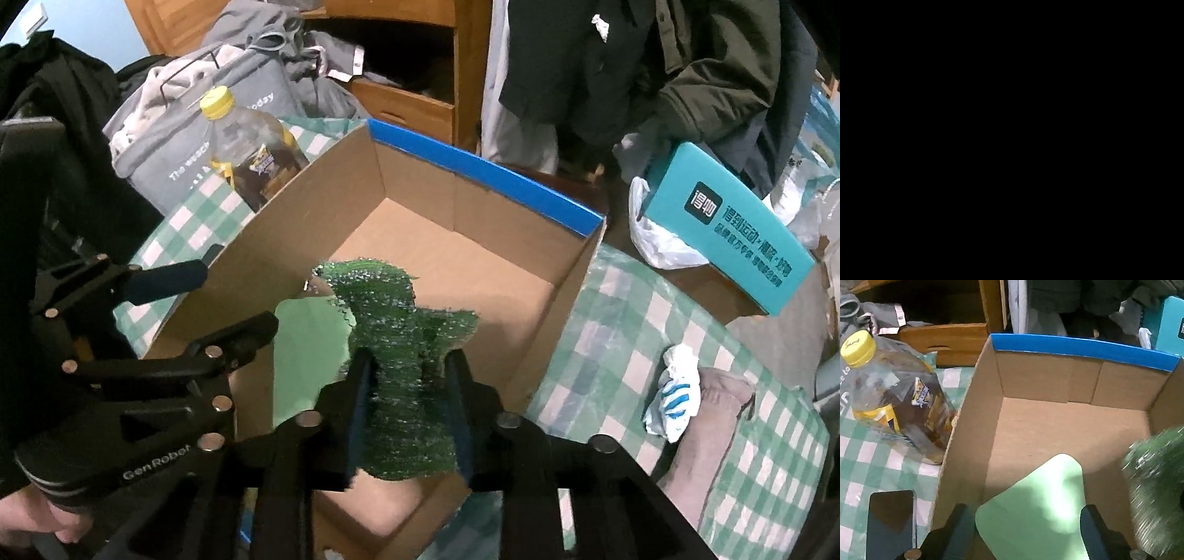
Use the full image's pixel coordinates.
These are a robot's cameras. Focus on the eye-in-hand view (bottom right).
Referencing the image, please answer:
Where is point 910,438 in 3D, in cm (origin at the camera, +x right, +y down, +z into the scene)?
(-9.9, 1.6, 21.7)

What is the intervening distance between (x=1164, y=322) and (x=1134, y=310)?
12.4 centimetres

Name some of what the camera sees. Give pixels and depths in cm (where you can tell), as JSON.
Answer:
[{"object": "pale green sheet", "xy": [1041, 546], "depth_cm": 22.1}, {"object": "green scrubber", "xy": [1175, 491]}]

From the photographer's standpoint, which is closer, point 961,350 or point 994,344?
point 994,344

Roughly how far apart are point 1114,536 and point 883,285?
1001 mm

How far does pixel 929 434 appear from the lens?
0.23 metres

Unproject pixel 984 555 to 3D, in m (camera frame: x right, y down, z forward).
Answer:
(-0.031, 0.145, 0.223)

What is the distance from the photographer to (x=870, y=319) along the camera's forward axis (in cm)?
66.7

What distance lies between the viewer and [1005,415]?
322 mm

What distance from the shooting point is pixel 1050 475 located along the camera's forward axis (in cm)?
26.7

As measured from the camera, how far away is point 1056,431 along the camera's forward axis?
30.1 centimetres

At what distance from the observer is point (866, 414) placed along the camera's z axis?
7.34 inches

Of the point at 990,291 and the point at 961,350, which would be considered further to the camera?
the point at 961,350

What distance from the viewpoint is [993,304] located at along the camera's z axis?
0.67 m

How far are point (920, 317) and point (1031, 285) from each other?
1.791 feet

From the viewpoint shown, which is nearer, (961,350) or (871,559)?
(871,559)

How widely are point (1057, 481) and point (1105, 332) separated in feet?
2.27

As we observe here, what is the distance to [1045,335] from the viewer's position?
239 mm
